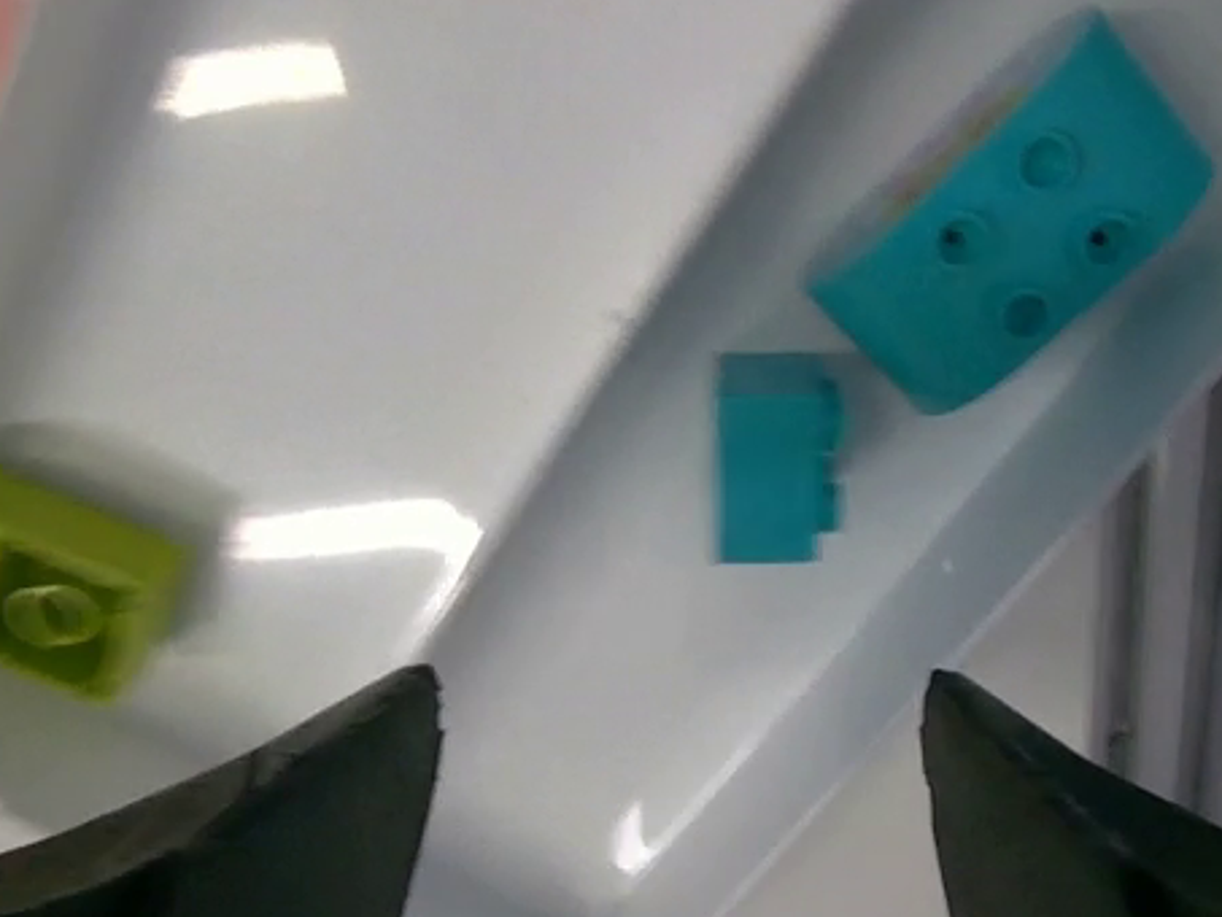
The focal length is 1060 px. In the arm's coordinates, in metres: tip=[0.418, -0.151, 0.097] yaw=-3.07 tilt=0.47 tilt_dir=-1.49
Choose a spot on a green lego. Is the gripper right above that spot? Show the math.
Green lego: at (49, 586)
Going straight down, the gripper lands at: (695, 499)
Error right in the image ≈ -0.127 m
Error up in the image ≈ -0.010 m
Image right, in the arm's axes = (cos(yaw), sin(yaw)) = (cos(-3.07), sin(-3.07)) = (-0.997, -0.072)
Image up, in the arm's axes = (-sin(yaw), cos(yaw)) = (0.072, -0.997)
Move = error right × image right + error up × image up = -0.127 × (-0.997, -0.072) + (-0.010) × (0.072, -0.997) = (0.126, 0.019) m
Target = tip + move = (0.418, -0.151) + (0.126, 0.019) = (0.544, -0.132) m
Distance to move = √(0.126² + 0.019²) = 0.127 m
Lined up (within 0.02 m)? 0.127 ≥ 0.02, so no
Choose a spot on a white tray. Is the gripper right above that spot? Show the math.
White tray: at (354, 298)
Going straight down, the gripper lands at: (695, 499)
Error right in the image ≈ -0.065 m
Error up in the image ≈ 0.043 m
Image right, in the arm's axes = (cos(yaw), sin(yaw)) = (cos(-3.07), sin(-3.07)) = (-0.997, -0.072)
Image up, in the arm's axes = (-sin(yaw), cos(yaw)) = (0.072, -0.997)
Move = error right × image right + error up × image up = -0.065 × (-0.997, -0.072) + 0.043 × (0.072, -0.997) = (0.068, -0.038) m
Target = tip + move = (0.418, -0.151) + (0.068, -0.038) = (0.486, -0.189) m
Distance to move = √(0.068² + (-0.038)²) = 0.078 m
Lined up (within 0.02 m)? 0.078 ≥ 0.02, so no
